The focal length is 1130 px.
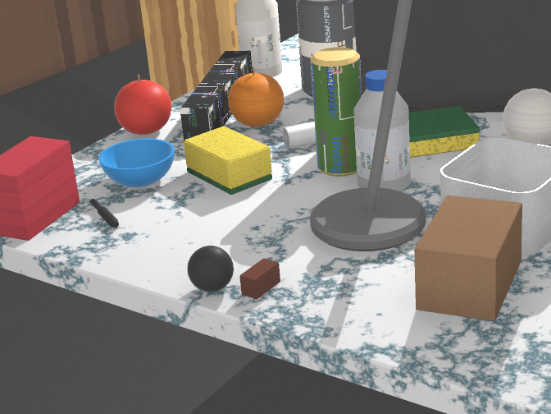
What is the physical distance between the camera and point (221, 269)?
1.02 metres

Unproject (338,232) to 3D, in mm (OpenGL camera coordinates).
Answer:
(61, -24, -1094)

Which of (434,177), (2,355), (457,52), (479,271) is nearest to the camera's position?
(479,271)

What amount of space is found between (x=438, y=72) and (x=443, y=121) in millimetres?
84

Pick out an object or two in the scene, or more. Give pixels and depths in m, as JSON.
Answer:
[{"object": "box", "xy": [214, 94], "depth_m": 1.384}, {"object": "laptop", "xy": [489, 51], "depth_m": 1.334}, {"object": "ball", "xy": [210, 269], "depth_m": 1.019}, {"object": "bin", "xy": [517, 176], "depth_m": 1.154}]

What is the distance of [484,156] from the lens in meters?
1.16

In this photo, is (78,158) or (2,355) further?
(2,355)

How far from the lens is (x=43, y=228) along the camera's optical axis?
1.19 m

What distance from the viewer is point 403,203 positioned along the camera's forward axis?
3.736ft

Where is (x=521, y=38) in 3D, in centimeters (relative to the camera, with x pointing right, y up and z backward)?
(28.5, 19.5, -131.8)

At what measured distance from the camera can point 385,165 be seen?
46.76 inches

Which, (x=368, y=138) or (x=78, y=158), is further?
(x=78, y=158)

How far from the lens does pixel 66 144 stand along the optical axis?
1.21 metres

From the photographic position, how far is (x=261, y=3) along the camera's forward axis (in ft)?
4.97

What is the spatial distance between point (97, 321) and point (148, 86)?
1160mm

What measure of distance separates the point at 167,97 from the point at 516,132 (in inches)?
16.75

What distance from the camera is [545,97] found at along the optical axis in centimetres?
124.3

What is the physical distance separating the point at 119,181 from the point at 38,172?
4.28 inches
